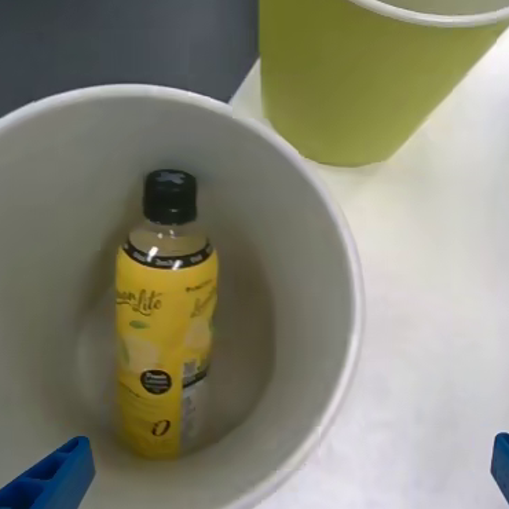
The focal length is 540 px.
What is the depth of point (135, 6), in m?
0.538
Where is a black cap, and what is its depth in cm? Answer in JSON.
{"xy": [164, 194], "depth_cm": 30.6}
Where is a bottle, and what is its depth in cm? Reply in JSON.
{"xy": [167, 277], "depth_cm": 31.5}
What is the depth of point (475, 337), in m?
0.502
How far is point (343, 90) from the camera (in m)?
0.384
